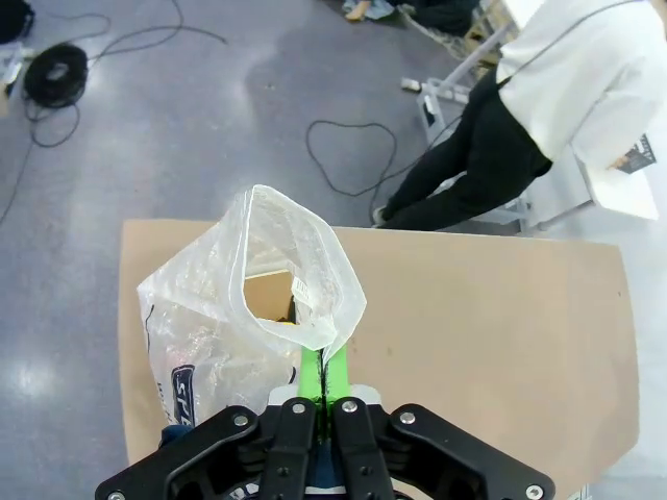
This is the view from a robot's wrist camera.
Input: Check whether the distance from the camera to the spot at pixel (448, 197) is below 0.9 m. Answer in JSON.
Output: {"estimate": false}
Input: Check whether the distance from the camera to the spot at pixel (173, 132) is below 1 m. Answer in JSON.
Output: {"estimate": false}
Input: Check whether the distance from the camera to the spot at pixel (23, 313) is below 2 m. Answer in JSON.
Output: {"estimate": true}
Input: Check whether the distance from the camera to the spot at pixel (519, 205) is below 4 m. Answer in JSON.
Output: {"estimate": true}
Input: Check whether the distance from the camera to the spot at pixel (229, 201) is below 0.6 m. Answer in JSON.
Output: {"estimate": false}
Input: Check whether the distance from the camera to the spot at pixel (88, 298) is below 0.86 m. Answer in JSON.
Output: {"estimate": false}
